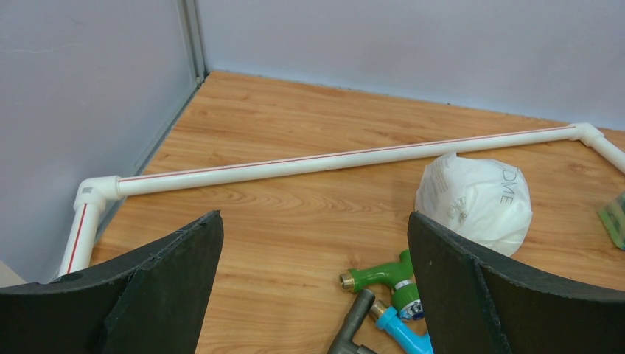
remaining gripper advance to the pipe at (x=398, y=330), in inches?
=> 0.3in
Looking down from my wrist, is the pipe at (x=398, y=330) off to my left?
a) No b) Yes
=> a)
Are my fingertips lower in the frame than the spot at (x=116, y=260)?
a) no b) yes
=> a)
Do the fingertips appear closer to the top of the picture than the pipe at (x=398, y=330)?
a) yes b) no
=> a)
